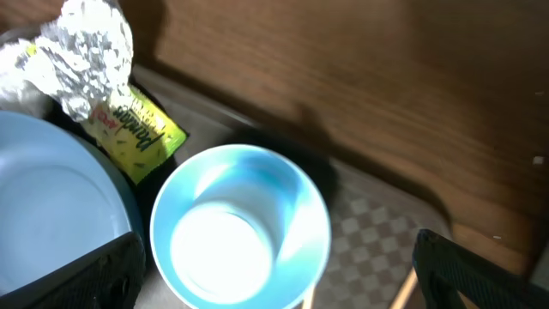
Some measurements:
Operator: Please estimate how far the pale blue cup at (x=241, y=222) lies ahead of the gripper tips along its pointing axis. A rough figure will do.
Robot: 4 cm.
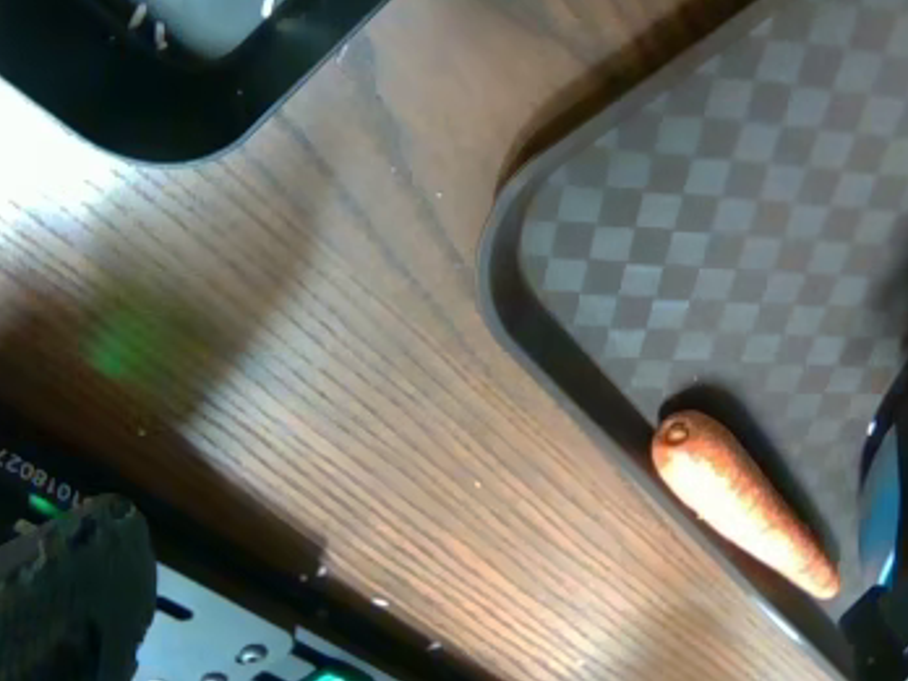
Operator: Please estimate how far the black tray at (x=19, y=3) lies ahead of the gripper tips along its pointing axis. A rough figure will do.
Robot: 12 cm.
